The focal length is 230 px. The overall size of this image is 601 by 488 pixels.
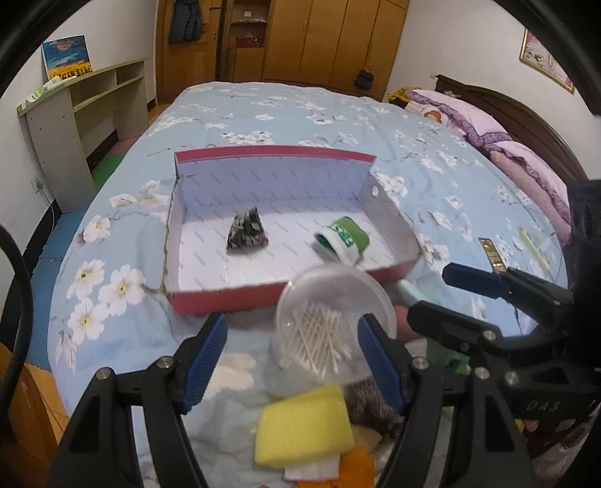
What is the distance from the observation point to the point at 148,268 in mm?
231

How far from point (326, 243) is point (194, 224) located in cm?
17.2

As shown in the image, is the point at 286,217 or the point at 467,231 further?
the point at 467,231

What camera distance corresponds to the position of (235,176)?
28.4 cm

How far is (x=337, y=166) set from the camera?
306mm

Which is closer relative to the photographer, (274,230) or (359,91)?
(274,230)

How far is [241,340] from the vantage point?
0.670 ft

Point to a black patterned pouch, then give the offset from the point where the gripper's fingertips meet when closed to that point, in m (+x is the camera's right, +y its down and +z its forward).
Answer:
(246,230), offset (-0.048, -0.064, 0.118)

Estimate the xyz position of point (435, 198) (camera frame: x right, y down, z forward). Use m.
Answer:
(0.336, -0.135, 0.446)

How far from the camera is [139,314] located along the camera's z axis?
19.5cm

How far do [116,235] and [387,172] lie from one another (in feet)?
1.77

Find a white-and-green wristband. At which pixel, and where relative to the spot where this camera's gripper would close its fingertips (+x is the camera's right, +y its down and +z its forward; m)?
[344,240], offset (0.062, -0.054, 0.131)

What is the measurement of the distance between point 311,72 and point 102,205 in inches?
109.98

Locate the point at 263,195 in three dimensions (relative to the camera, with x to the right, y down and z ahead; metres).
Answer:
(-0.039, -0.089, 0.322)

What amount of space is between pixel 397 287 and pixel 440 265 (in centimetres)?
12.6

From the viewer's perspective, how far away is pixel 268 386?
181 millimetres

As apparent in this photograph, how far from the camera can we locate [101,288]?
200mm

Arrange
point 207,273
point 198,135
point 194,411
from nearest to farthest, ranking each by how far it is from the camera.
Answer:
point 194,411
point 207,273
point 198,135

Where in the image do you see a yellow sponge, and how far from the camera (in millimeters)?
[304,428], 122 millimeters

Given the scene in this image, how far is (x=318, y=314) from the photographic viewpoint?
0.628 feet
